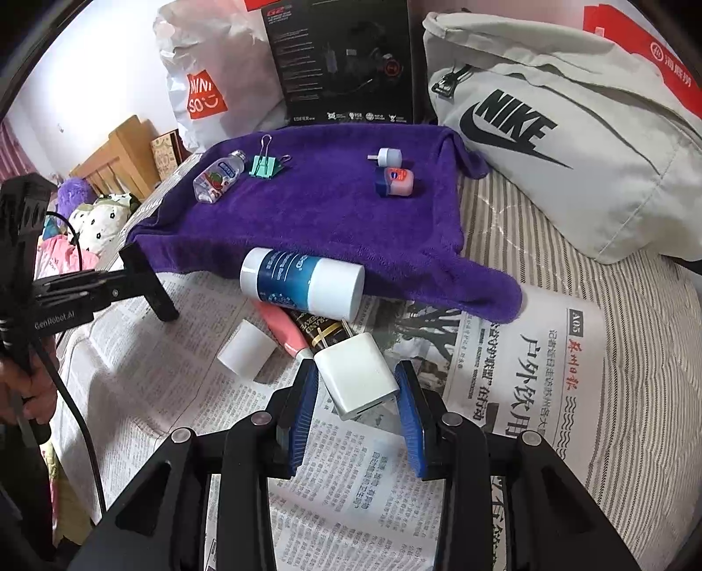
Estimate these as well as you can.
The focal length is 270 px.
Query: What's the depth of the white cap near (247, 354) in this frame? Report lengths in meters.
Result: Roughly 0.152 meters.
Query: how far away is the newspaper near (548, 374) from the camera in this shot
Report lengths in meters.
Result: Roughly 0.136 meters.
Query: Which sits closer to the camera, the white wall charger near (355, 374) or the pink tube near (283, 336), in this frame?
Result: The white wall charger.
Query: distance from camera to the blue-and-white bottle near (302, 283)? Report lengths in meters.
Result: Roughly 0.152 meters.
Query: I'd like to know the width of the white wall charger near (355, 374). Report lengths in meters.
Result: Roughly 0.026 meters.
